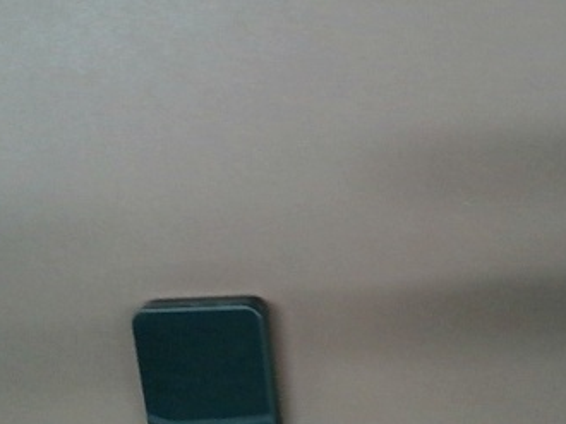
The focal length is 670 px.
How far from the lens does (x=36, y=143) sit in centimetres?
36.0

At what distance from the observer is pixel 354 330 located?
1.156ft

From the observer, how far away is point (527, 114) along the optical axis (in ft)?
1.026

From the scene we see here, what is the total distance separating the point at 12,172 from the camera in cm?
36.6

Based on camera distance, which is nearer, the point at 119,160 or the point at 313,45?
the point at 313,45

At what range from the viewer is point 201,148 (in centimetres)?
34.5

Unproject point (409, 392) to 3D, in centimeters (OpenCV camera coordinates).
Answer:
(6.8, 9.7, 35.5)

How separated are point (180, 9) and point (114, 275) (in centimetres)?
14.7

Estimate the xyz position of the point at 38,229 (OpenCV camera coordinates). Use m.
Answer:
(-0.135, 0.010, 0.371)

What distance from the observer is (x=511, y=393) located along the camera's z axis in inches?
13.57

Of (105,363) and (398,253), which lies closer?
(398,253)

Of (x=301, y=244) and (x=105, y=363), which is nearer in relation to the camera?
(x=301, y=244)

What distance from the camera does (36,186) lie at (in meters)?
0.365

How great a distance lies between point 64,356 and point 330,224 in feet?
0.573

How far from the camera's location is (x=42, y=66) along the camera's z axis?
35.0cm

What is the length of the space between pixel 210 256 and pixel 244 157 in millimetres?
58

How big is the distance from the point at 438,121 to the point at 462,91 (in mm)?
18

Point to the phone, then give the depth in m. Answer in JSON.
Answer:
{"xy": [204, 375], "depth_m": 0.358}
